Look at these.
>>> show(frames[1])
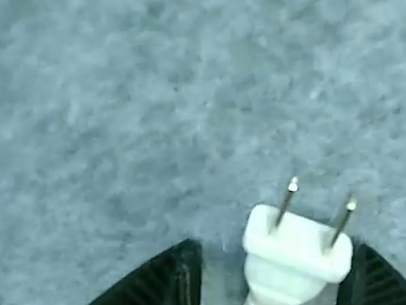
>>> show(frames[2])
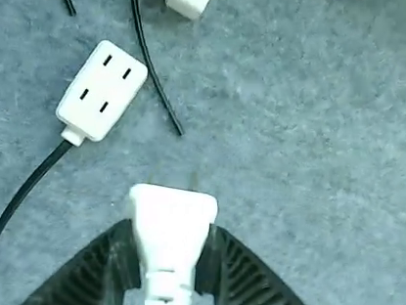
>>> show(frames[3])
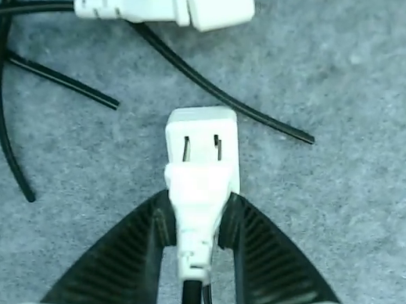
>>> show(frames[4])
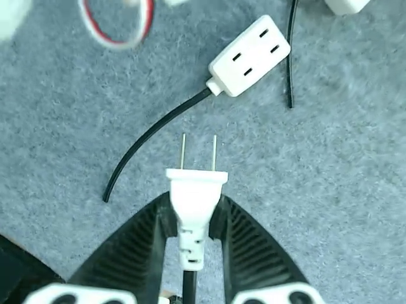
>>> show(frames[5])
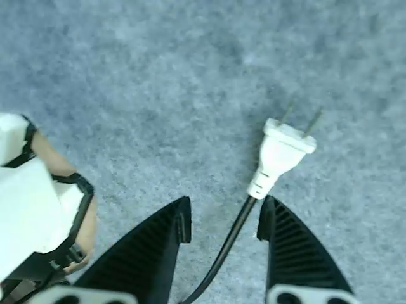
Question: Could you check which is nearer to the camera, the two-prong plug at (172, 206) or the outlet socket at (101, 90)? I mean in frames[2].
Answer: The two-prong plug.

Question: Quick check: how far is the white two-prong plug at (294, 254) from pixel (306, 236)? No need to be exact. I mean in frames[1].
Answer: Roughly 5 millimeters.

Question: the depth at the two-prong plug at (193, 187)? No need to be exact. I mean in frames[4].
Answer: Roughly 120 millimeters.

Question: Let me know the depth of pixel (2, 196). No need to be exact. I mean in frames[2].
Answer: Roughly 245 millimeters.

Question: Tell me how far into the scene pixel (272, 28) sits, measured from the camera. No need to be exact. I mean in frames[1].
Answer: Roughly 88 millimeters.

